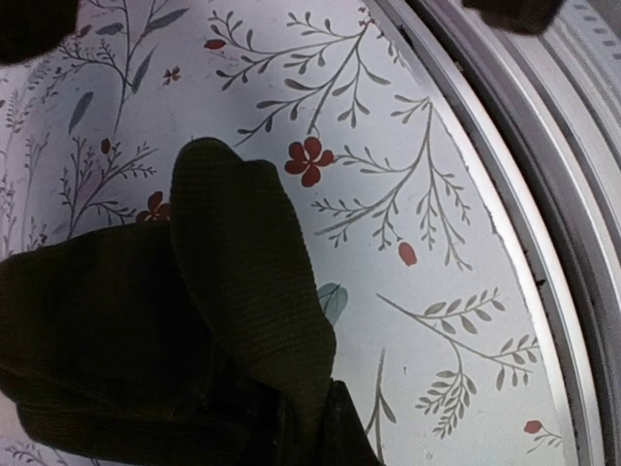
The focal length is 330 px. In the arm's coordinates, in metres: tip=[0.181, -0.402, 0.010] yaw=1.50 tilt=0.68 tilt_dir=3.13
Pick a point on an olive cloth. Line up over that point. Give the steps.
Olive cloth: at (162, 344)
Going straight down, the gripper lands at: (308, 395)
Offset right in the picture ~ -0.046 m
Offset up in the picture ~ 0.015 m
Picture right, in the arm's axes = (cos(yaw), sin(yaw)) = (cos(1.50), sin(1.50)) = (0.071, 0.997)
Picture up, in the arm's axes = (-sin(yaw), cos(yaw)) = (-0.997, 0.071)
Move = offset right * picture right + offset up * picture up = -0.046 * (0.071, 0.997) + 0.015 * (-0.997, 0.071) = (-0.018, -0.045) m
Target = tip + move = (0.181, -0.402) + (-0.018, -0.045) = (0.163, -0.447) m
Length of the move = sqrt((-0.018)**2 + (-0.045)**2) = 0.048 m
Lined up already (within 0.02 m)? 0.048 >= 0.02, so no
